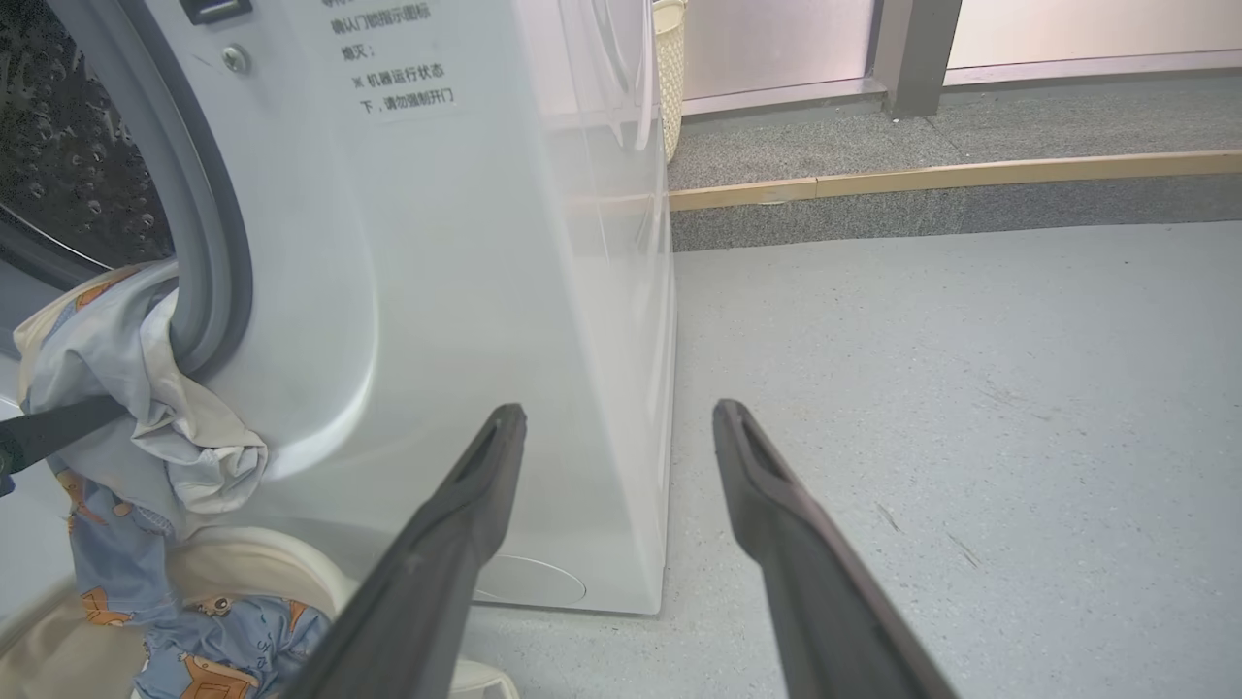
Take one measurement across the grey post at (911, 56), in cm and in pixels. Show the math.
True span ≈ 13.1 cm
Edge pixels: (876, 52), (947, 61)
Span in pixels = √((947 - 876)² + (61 - 52)²) = 72 px
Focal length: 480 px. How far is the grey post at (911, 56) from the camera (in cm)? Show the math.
Distance from the camera = focal length × true span / span in pixels = 480 × 13.1 / 72 = 87.3 cm
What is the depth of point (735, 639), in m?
0.42
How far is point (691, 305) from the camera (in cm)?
77.4
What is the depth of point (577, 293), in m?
0.18
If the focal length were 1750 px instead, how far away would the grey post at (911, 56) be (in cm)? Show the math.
Distance from the camera = focal length × true span / span in pixels = 1750 × 13.1 / 72 = 318.4 cm
